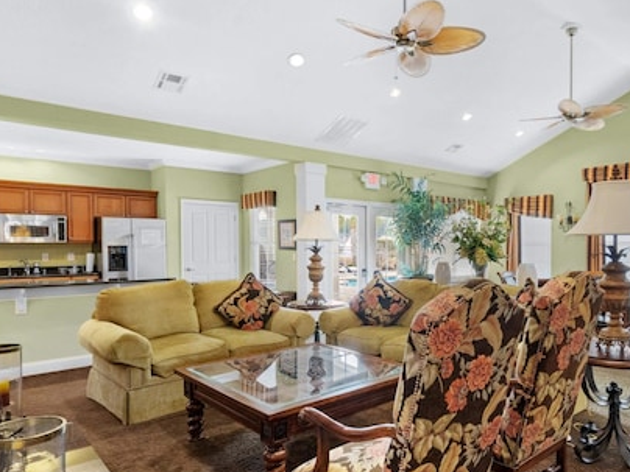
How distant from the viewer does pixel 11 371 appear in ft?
6.72

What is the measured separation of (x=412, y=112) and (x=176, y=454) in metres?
4.93

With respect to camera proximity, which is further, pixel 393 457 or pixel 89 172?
pixel 89 172

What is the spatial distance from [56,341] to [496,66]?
18.3 ft

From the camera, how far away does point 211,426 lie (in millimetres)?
3559

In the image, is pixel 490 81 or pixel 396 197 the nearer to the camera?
pixel 490 81

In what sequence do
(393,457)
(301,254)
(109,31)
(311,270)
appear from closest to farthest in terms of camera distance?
(393,457), (109,31), (311,270), (301,254)

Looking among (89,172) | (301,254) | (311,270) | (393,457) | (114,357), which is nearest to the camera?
(393,457)

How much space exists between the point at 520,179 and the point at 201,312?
21.6ft

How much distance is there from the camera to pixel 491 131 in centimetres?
746

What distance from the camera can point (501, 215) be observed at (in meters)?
8.78

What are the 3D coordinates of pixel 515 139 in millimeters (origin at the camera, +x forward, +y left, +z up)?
(7952, -3335, 1609)

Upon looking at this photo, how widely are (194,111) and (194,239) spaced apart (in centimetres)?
312

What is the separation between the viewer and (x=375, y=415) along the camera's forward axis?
3603 mm

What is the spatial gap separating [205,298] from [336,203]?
312cm

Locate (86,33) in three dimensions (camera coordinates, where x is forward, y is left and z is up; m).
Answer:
(4.32, 1.78, 1.60)

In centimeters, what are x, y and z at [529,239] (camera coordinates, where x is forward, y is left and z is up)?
(874, -396, -5)

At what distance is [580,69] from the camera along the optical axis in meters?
6.15

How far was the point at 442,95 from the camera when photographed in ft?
20.2

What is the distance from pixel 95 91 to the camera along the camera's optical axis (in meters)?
5.05

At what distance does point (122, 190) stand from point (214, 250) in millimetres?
1630

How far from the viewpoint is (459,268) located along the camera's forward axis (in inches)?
359

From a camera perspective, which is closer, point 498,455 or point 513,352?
point 513,352
